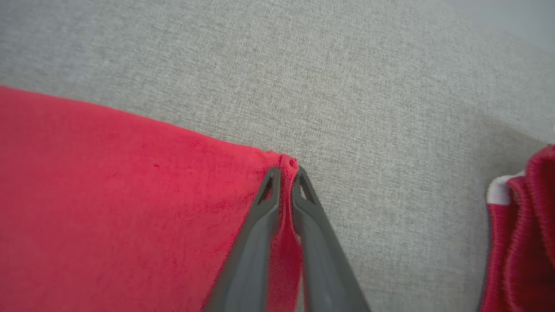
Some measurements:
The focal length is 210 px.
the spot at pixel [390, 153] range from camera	11.9 cm
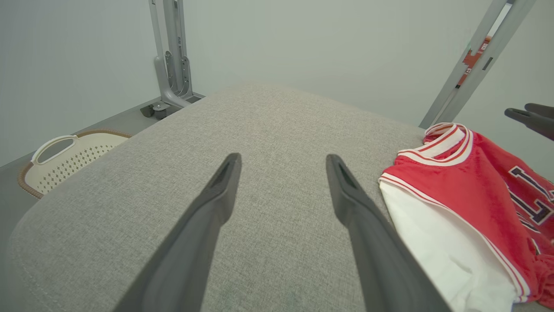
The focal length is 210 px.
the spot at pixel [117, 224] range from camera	19.4 cm
